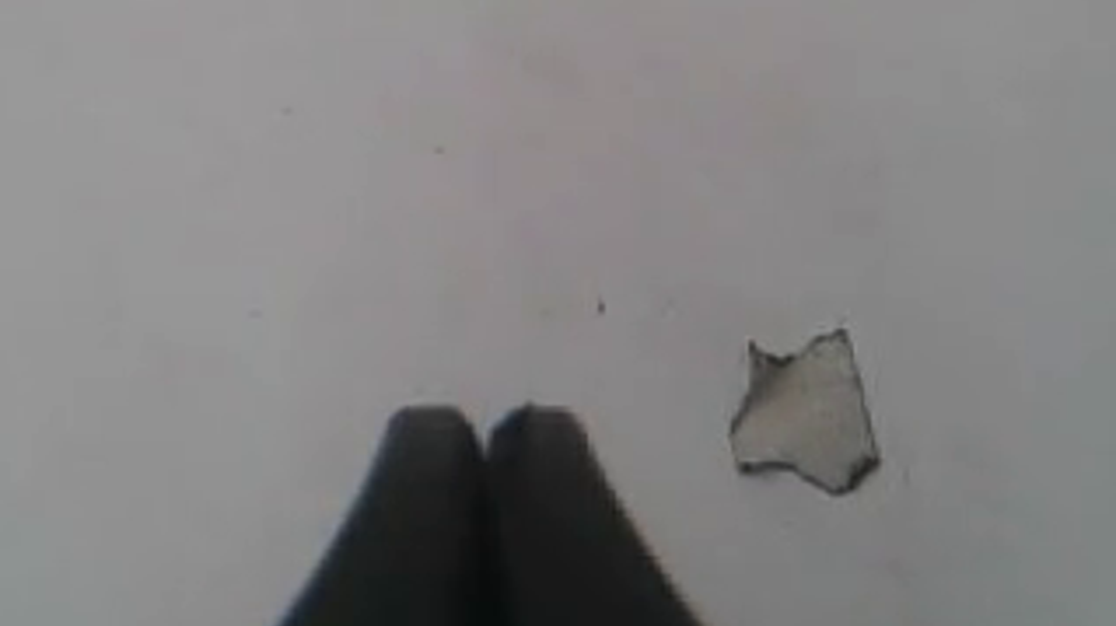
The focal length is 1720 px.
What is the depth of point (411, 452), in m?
0.108
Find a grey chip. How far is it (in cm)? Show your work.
Pixel: (806, 410)
Endpoints: (791, 352), (809, 484)
Apparent size = sqrt((809 - 791)^2 + (484 - 352)^2) = 133 px
Physical size ≈ 1.7 cm
Distance from the camera = focal length * physical size / apparent size = 1720 * 1.7 / 133 = 22.0 cm
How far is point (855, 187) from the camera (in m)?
0.240
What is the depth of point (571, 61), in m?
0.238
